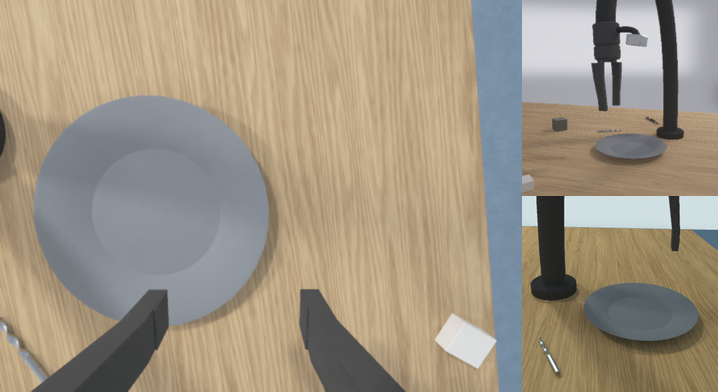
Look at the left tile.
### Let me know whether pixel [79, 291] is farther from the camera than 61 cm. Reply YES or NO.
NO

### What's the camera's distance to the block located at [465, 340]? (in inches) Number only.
10.8

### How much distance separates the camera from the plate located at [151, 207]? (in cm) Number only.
27.4

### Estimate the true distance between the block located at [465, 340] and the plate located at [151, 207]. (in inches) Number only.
11.9

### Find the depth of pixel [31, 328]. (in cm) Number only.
28.8

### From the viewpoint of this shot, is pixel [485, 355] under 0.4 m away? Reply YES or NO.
YES

